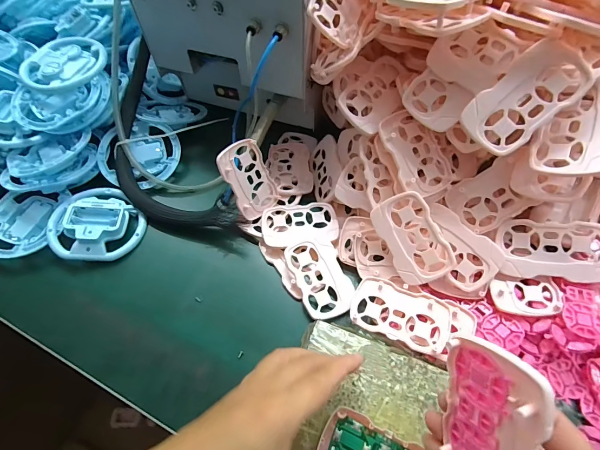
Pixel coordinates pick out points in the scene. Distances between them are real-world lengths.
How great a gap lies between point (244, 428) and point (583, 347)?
28.9 centimetres

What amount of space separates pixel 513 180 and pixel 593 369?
0.585 feet

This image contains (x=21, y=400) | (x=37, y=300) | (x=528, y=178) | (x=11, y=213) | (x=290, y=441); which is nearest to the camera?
(x=290, y=441)

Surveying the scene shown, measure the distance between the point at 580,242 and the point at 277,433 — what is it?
0.314 m

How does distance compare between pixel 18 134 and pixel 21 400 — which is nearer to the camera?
pixel 18 134

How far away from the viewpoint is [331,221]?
0.387m

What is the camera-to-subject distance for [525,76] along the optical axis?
26.7cm

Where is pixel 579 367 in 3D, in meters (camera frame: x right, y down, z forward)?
(0.248, 0.126, 0.306)

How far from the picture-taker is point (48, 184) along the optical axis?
0.390m

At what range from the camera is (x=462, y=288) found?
329 millimetres

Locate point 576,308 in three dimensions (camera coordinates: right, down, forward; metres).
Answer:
(0.243, 0.073, 0.301)

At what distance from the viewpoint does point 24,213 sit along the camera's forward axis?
0.401 meters

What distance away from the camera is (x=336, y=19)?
311mm

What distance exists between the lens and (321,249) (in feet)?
1.182

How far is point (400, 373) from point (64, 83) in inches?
19.85

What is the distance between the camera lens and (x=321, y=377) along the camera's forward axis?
22.0 centimetres

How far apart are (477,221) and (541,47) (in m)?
0.155

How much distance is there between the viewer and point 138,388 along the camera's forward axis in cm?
30.8

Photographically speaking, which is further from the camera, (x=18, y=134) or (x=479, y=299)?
(x=18, y=134)

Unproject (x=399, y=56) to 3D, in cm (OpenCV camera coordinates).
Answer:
(10.8, -18.5, 36.0)

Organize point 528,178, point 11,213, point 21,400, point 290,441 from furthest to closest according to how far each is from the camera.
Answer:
1. point 21,400
2. point 11,213
3. point 528,178
4. point 290,441

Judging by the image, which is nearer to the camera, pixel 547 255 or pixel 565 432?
pixel 565 432

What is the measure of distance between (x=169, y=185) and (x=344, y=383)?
0.324 meters
